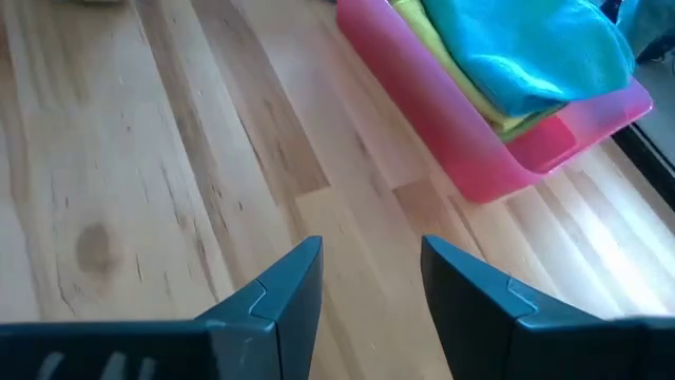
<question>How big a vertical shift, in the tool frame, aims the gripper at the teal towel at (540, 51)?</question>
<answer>Go 2.6 in up.</answer>
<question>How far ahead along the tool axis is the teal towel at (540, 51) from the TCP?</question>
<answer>Estimated 8.4 in.</answer>
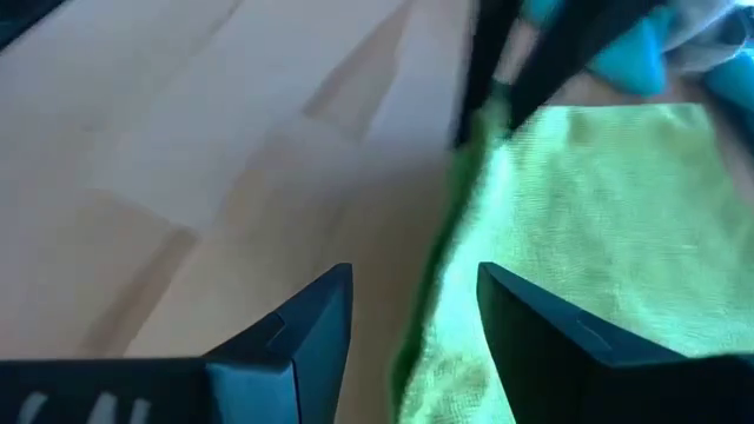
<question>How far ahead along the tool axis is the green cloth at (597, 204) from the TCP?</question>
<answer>Estimated 3.9 in.</answer>
